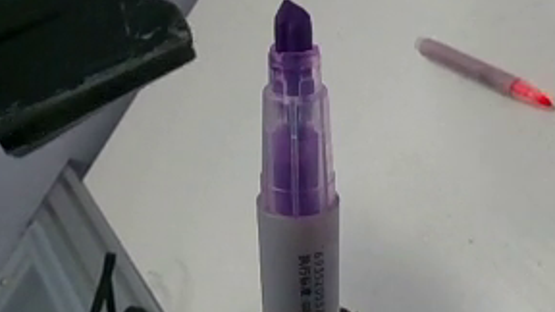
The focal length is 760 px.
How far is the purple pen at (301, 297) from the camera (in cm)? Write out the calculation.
Actual size: about 1.0 cm
Endpoints: (263, 297), (338, 297)
Size in the image = 338 - 263 = 75 px
Depth = focal length * actual size / size in the image = 760 * 1.0 / 75 = 10.1 cm
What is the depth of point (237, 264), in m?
0.549
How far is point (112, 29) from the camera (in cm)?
22.4
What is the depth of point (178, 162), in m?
0.621
